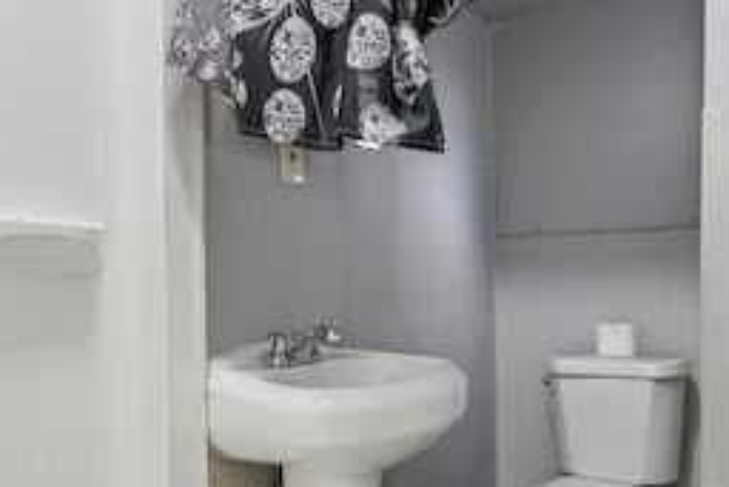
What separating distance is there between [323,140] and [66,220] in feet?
1.30

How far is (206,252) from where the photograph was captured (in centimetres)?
115

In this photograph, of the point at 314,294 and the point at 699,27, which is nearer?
the point at 314,294

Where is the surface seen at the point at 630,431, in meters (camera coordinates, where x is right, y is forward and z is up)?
(0.79, 1.81, -0.56)

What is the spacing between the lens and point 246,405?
1030 mm

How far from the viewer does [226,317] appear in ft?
3.94

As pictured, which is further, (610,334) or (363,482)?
(610,334)

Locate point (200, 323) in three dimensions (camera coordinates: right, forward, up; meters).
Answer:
(-0.26, 1.08, -0.14)

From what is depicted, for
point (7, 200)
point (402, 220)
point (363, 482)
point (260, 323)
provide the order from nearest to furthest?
point (7, 200), point (363, 482), point (260, 323), point (402, 220)

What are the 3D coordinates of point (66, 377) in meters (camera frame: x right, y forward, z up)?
(-0.44, 0.98, -0.21)

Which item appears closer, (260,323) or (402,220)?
(260,323)

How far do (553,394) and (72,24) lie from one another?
159 cm

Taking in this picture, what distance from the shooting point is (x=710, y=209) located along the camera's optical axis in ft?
3.56

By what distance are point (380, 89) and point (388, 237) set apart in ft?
2.85

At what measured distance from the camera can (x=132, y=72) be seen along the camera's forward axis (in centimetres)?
107

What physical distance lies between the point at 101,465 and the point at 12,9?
2.22 ft

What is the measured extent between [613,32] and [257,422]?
1828 mm

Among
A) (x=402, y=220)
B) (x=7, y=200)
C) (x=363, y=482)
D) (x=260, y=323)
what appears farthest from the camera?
(x=402, y=220)

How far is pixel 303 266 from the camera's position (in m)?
1.41

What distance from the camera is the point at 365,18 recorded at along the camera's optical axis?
0.90 metres

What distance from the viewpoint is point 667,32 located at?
2.08m

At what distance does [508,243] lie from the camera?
7.64ft

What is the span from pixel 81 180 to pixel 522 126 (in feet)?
5.53
